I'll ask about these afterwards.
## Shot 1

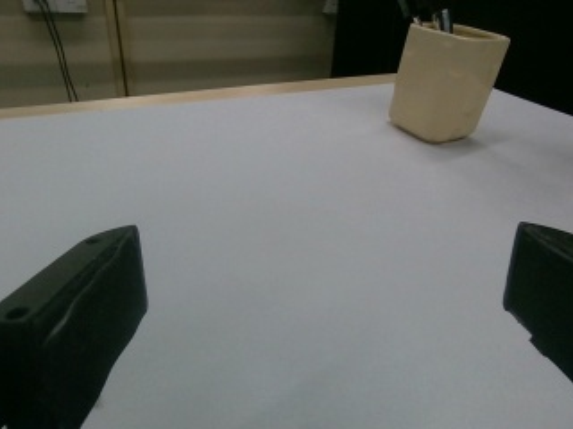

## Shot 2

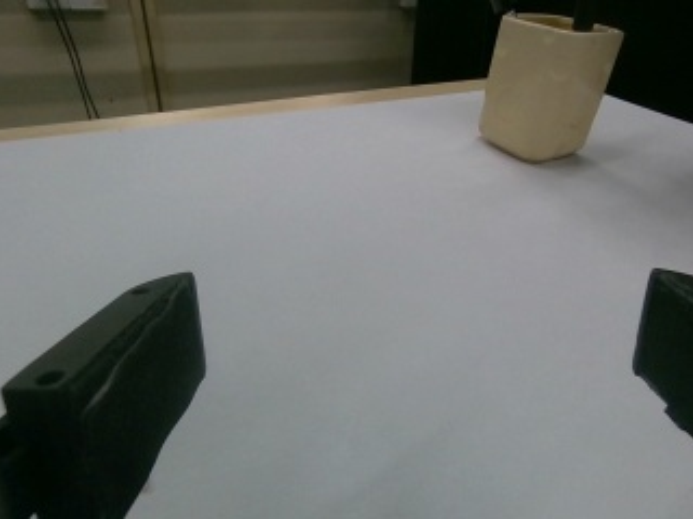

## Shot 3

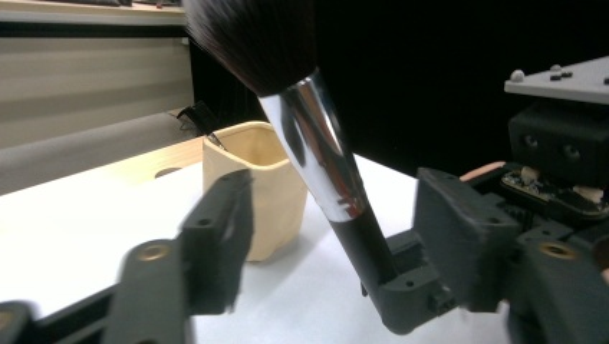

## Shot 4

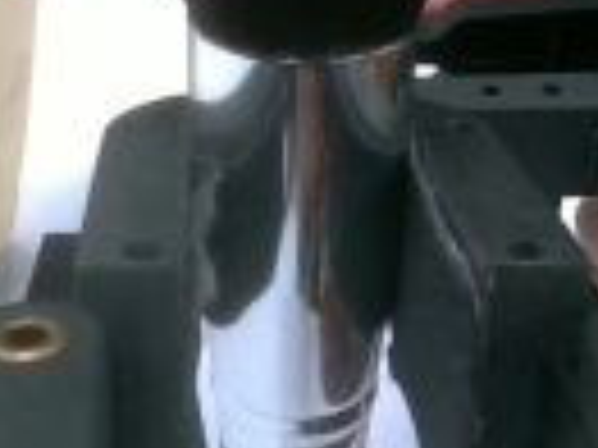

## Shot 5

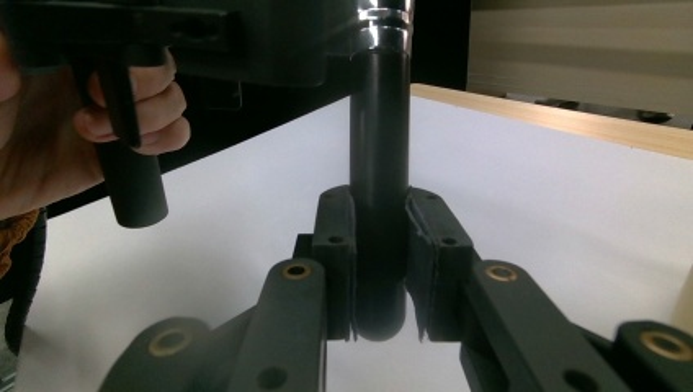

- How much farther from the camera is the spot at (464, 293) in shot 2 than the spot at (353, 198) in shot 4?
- 0.171 m
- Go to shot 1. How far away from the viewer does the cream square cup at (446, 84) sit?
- roughly 0.383 m
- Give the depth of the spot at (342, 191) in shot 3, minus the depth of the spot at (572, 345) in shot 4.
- 0.027 m
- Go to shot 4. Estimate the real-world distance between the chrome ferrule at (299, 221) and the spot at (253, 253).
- roughly 0.005 m
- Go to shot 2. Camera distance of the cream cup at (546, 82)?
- roughly 0.367 m
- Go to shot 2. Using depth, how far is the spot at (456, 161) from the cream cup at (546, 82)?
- roughly 0.094 m
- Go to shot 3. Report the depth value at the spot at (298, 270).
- roughly 0.302 m
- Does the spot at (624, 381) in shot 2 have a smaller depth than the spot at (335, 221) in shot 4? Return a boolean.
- false
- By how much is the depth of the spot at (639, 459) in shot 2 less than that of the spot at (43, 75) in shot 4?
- 0.235 m
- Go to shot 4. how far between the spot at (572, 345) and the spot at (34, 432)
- roughly 0.039 m
